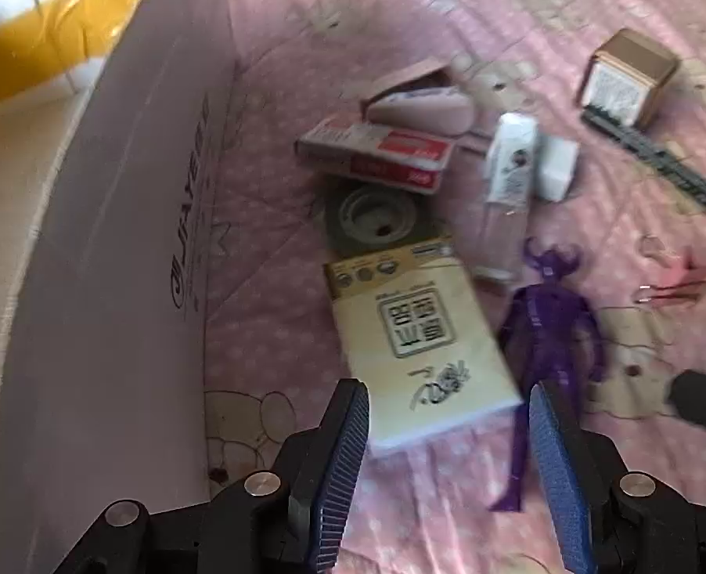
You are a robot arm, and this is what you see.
At what distance from the camera does the spot at pixel (225,248) appear? A rough figure will do. Answer in a sentence.

As far as I can tell, the spot at pixel (225,248) is 0.22 metres from the camera.

From the spot at pixel (292,145), how far is the spot at pixel (225,248)? A rough figure will do. Answer in a sentence.

Taking depth into account, the spot at pixel (292,145) and the spot at pixel (225,248) are 0.07 metres apart.

Checking: how far is the spot at pixel (124,416) from my camera right now? A rough figure will do. Answer in a sentence.

Relative to the camera, the spot at pixel (124,416) sits at a depth of 0.11 metres.

So how far away from us is the spot at pixel (511,480) in this picture? A rough figure will do. Answer in a sentence.

Along the camera's viewing axis, the spot at pixel (511,480) is 0.16 metres out.

How far do you reckon the spot at pixel (179,351) is from the spot at pixel (404,239)? A rough figure will do. Answer in a sentence.

The straight-line distance between the spot at pixel (179,351) and the spot at pixel (404,239) is 0.11 metres.

Tell me if the spot at pixel (244,503) is beyond 0.04 metres from the camera. Answer yes or no.

yes

Estimate depth: the spot at pixel (404,239). A rough figure will do. Answer in a sentence.

The estimated depth of the spot at pixel (404,239) from the camera is 0.21 metres.

